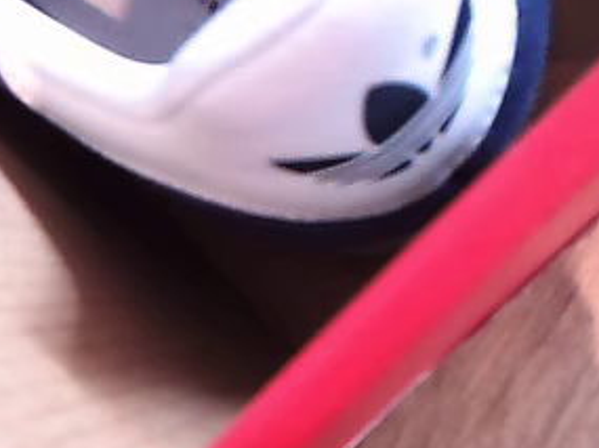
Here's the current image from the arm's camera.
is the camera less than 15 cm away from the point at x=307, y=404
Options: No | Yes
Yes
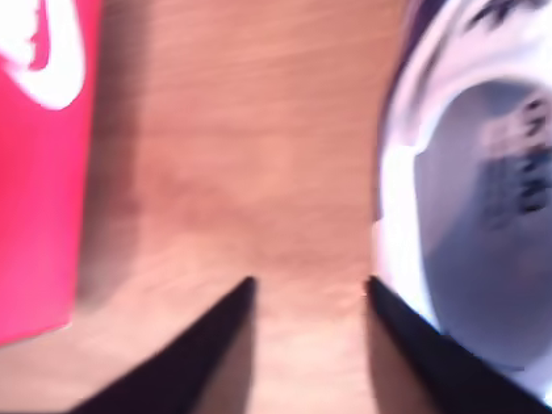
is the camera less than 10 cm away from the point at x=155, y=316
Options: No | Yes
No
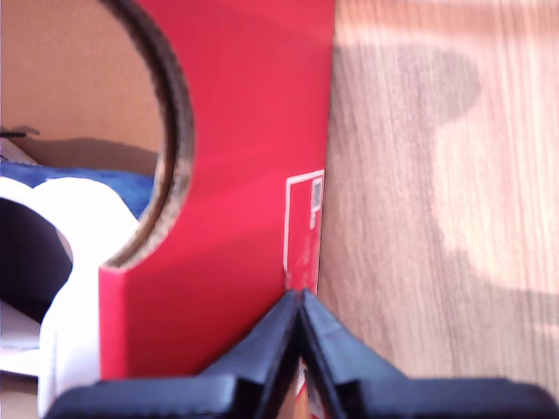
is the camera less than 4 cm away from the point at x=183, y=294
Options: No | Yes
No
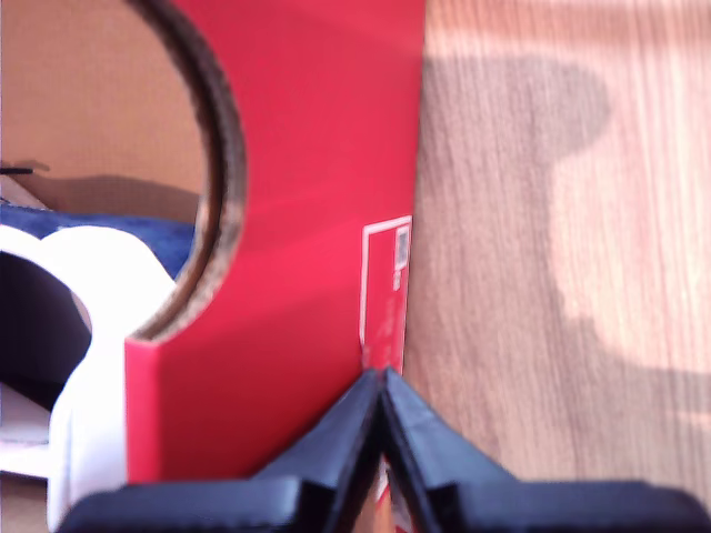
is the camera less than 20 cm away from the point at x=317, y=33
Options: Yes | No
Yes
